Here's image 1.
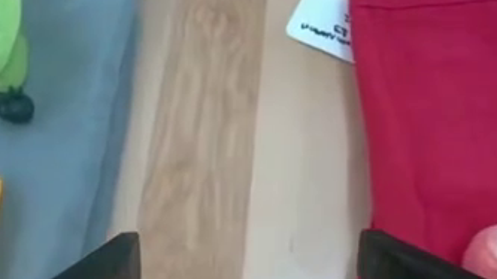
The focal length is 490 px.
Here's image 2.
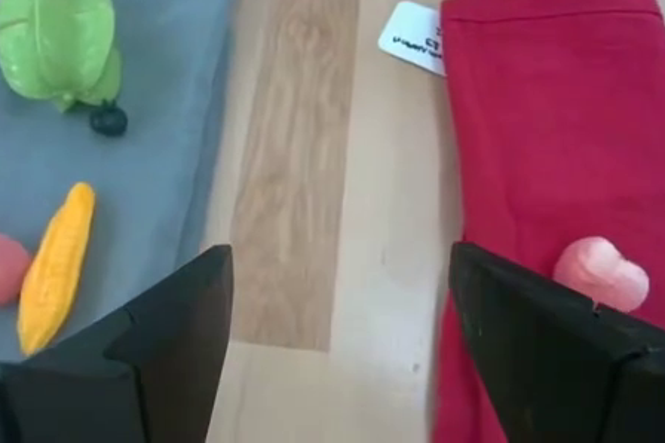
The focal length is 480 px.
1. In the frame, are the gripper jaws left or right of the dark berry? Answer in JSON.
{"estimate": "right"}
